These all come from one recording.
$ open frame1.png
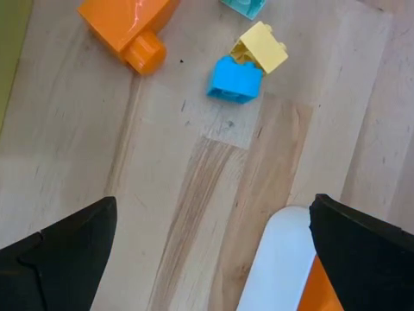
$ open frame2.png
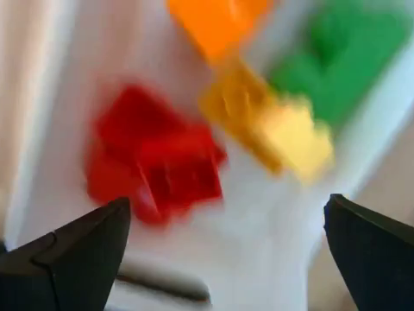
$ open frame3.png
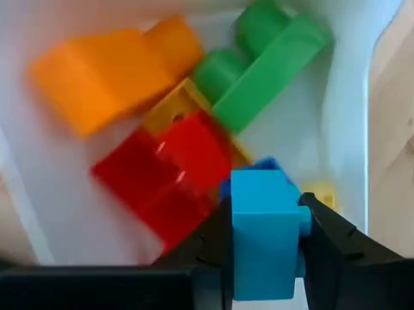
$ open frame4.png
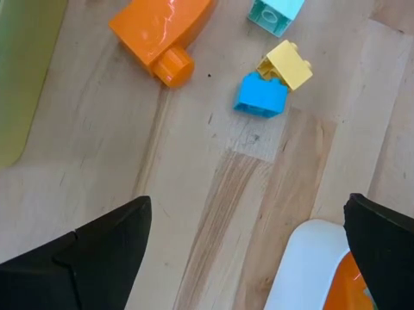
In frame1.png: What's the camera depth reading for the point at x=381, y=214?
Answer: 246 millimetres.
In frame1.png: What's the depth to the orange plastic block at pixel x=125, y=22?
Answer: 176 millimetres.
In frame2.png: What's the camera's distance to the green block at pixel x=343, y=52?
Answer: 133 millimetres.
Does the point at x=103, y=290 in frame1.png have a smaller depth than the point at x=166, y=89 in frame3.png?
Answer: No.
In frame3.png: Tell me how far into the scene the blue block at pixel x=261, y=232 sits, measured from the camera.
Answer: 75 millimetres.
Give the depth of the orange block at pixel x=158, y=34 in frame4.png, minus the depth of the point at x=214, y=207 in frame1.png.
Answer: -38 millimetres.
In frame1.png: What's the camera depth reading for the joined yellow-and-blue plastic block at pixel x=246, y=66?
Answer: 190 millimetres.
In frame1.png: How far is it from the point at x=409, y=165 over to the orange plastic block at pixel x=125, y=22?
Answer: 253 millimetres.
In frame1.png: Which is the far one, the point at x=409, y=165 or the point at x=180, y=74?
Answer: The point at x=409, y=165.
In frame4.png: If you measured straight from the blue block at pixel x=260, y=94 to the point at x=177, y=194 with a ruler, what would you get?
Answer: 99 millimetres.
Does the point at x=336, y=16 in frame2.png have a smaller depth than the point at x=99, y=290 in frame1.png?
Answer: Yes.
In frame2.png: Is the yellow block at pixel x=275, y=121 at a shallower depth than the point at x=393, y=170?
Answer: Yes.
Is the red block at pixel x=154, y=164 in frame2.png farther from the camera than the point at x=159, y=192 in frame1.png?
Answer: No.
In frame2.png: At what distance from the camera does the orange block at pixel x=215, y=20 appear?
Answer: 95 millimetres.
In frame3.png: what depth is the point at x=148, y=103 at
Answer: 130 millimetres.
